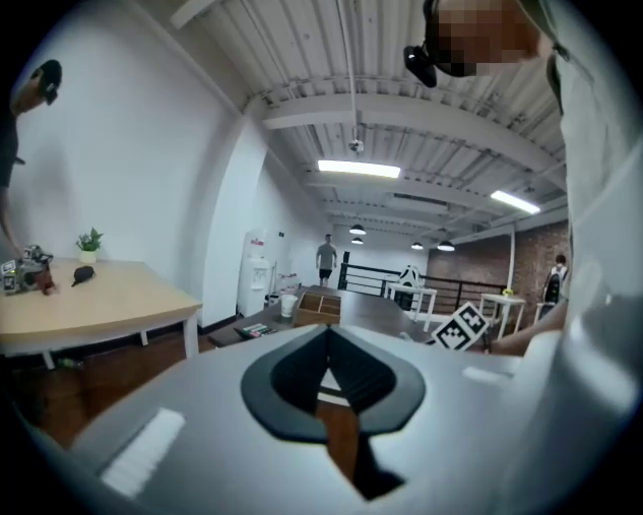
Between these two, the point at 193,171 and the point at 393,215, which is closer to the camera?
the point at 193,171

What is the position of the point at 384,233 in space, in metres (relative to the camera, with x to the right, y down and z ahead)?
(1.853, -0.716, 4.273)

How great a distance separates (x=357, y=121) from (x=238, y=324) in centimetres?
202.8

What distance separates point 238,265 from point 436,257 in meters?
5.006

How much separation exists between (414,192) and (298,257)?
302.5 cm

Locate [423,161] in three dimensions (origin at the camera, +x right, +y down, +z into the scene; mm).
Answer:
(1709, -1623, 2025)

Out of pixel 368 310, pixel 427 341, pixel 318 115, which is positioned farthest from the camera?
pixel 318 115

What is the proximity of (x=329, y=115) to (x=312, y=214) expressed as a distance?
9.832 ft

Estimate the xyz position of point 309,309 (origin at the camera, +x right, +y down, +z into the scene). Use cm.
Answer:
(-5.9, 25.2, 72.3)

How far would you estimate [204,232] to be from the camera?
1.284 meters

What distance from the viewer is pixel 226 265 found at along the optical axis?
5.086 feet

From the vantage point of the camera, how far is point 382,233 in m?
4.289

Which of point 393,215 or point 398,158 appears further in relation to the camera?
point 393,215

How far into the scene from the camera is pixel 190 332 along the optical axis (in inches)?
20.60

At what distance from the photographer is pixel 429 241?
154.60 inches

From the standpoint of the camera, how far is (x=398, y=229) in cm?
418.2

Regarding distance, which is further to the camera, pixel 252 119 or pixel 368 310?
pixel 252 119

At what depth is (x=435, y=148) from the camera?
65.51 inches

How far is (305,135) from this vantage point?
2.022 metres

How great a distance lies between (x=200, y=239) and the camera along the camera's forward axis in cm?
129.5

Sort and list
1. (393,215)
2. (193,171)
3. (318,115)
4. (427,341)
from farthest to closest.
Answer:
(393,215), (318,115), (193,171), (427,341)

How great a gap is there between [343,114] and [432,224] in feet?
12.455

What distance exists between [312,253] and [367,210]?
2100 mm
